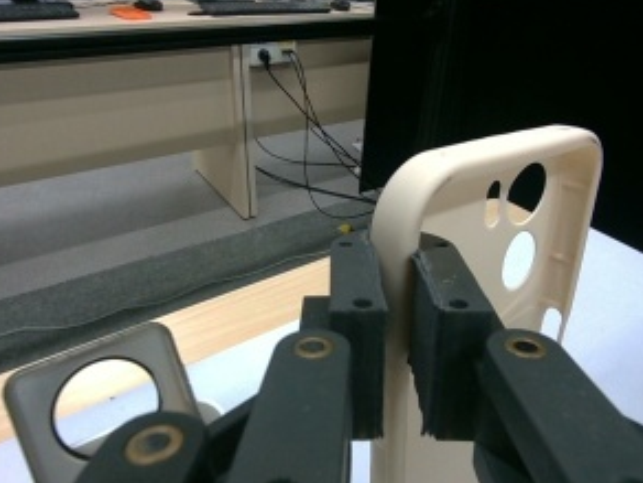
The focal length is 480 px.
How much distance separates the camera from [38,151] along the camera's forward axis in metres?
1.448

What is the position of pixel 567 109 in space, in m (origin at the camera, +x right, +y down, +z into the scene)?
(0.626, -0.337, 1.175)

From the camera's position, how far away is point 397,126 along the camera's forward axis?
5.167ft

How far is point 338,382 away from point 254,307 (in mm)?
464

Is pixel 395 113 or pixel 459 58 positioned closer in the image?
pixel 459 58

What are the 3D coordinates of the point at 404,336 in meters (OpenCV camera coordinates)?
(0.018, 0.020, 0.100)

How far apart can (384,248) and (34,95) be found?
5.117 feet

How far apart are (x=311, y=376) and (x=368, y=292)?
2.3cm

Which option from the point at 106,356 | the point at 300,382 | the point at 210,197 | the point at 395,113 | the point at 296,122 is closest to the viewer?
the point at 300,382

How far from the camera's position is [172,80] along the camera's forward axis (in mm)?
1531

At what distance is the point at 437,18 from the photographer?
4.483 feet

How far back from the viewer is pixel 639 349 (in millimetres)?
439

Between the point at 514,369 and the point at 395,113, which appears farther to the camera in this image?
the point at 395,113

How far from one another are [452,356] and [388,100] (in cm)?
153.2

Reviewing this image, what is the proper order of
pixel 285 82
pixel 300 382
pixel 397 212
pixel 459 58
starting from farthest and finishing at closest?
1. pixel 285 82
2. pixel 459 58
3. pixel 397 212
4. pixel 300 382

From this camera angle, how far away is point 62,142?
1467 millimetres

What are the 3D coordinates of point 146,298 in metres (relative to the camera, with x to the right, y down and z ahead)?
(-0.548, 0.180, 1.539)

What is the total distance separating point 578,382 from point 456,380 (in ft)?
0.069

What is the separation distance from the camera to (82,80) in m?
1.404

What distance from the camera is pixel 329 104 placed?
184.2 cm

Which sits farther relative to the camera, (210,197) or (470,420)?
(210,197)

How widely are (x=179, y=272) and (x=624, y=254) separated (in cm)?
137.7

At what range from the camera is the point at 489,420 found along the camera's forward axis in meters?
0.071
